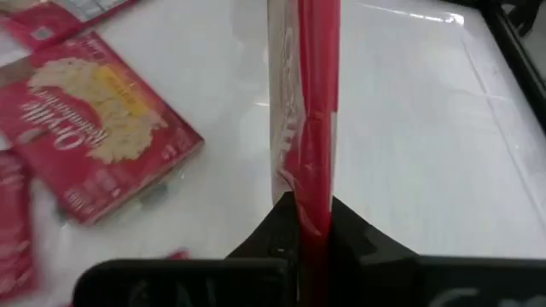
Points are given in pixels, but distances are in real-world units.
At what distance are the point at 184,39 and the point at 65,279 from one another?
230mm

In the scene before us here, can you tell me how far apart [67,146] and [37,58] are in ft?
0.302

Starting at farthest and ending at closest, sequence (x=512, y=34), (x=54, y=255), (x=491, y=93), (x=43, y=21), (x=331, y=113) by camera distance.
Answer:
(x=512, y=34) → (x=491, y=93) → (x=43, y=21) → (x=54, y=255) → (x=331, y=113)

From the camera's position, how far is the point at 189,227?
0.200 meters

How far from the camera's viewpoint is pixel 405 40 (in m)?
0.365

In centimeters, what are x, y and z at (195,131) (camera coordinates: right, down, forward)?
(-6.5, -2.0, 22.8)

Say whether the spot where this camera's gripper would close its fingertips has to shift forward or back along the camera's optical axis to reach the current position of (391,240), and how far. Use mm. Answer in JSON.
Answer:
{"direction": "back", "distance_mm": 43}

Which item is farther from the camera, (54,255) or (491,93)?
(491,93)

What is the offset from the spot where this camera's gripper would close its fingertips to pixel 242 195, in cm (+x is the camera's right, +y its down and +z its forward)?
(-3.5, 1.3, 11.0)

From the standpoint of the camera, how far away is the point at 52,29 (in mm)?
242

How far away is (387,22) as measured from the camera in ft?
1.231

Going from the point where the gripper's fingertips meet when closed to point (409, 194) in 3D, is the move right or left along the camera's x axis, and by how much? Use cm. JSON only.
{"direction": "right", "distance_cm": 11.3}

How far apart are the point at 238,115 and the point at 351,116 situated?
0.380 ft

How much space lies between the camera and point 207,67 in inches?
10.72

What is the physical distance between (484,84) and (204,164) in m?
0.367

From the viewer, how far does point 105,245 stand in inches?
7.21

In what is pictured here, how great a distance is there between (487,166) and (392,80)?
0.447 ft

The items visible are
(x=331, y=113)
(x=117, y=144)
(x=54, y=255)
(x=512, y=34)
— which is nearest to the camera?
(x=331, y=113)

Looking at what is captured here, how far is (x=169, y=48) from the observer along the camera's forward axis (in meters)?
0.274

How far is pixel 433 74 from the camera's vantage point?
0.343 meters

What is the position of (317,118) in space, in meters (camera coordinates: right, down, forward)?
(0.012, -0.010, 0.078)

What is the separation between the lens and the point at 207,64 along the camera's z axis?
27.5cm

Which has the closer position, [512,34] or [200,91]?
[200,91]

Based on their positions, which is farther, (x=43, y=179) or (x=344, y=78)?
(x=344, y=78)

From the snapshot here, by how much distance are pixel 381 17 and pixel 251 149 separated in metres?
0.285

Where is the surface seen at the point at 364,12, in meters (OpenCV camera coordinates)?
(0.123, -0.196, 0.374)

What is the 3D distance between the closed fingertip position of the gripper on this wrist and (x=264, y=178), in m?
0.122
